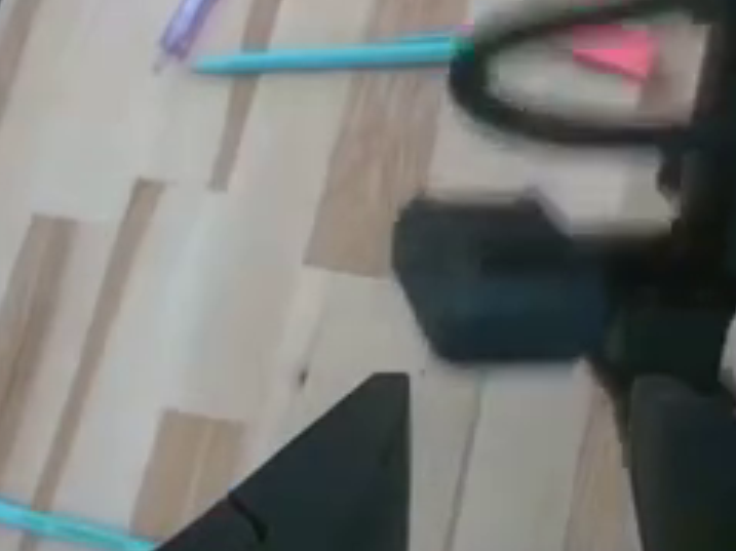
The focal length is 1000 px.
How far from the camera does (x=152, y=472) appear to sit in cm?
43.3

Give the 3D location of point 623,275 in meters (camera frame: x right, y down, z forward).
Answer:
(0.052, 0.000, 0.201)

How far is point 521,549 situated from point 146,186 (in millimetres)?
235

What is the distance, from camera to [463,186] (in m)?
0.45

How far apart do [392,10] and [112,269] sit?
0.18 m

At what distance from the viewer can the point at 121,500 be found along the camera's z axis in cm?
43.2

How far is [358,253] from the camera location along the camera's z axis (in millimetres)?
451

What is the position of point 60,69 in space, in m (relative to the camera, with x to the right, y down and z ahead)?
(-0.150, -0.101, 0.495)

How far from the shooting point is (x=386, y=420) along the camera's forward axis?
0.302ft

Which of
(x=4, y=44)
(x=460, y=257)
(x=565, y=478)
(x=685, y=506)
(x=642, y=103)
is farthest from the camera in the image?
(x=4, y=44)

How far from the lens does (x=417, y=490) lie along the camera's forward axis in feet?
1.37

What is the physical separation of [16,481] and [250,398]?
0.10m

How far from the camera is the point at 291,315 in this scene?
1.465ft

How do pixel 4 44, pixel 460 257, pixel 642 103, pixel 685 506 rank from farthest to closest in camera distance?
pixel 4 44 > pixel 642 103 > pixel 460 257 > pixel 685 506

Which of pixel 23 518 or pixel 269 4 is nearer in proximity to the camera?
pixel 23 518

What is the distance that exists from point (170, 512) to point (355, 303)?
0.12 metres

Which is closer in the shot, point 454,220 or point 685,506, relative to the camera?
point 685,506

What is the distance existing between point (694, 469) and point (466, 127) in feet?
1.27

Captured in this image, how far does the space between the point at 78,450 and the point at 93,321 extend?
0.06 metres

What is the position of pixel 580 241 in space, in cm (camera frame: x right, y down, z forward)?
(4.3, -0.7, 20.0)

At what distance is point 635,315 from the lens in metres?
0.20

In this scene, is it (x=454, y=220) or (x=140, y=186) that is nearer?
(x=454, y=220)

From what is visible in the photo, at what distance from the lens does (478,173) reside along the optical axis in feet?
1.49
